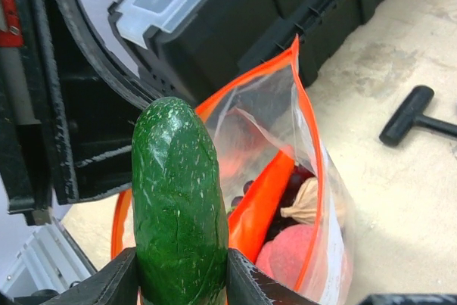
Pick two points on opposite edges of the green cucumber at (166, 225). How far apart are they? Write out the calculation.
Actual span ≈ 3.6 cm
Edges: (133, 227), (227, 222)
Span in pixels = √((227 − 133)² + (227 − 222)²) = 94 px
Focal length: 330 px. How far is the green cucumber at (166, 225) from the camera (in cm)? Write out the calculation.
Distance = focal length × actual span ÷ span in pixels = 330 × 3.6 ÷ 94 = 12.6 cm
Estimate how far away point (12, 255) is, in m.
0.625
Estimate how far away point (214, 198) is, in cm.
12.2
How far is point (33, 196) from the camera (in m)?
0.136
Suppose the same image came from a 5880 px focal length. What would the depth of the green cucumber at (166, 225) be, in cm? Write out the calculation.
Distance = focal length × actual span ÷ span in pixels = 5880 × 3.6 ÷ 94 = 225.2 cm
